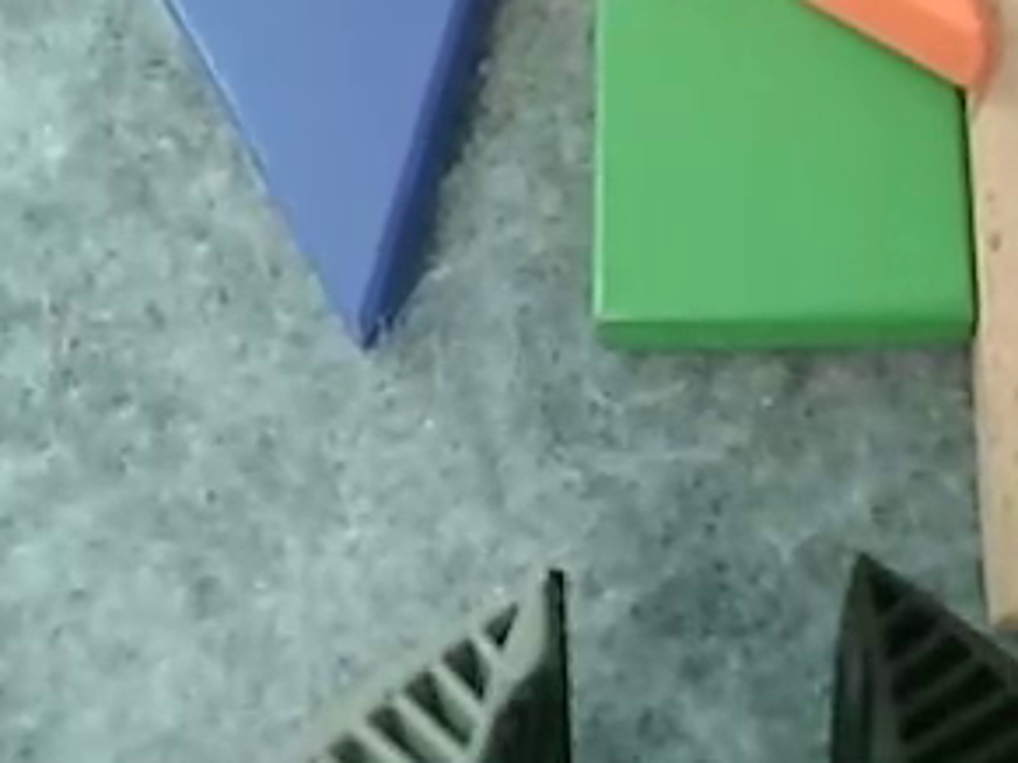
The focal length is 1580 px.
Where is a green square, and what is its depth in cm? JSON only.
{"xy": [778, 166], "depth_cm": 14.5}
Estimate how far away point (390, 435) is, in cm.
14.8
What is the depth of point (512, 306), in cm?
15.0
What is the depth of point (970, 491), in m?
0.145
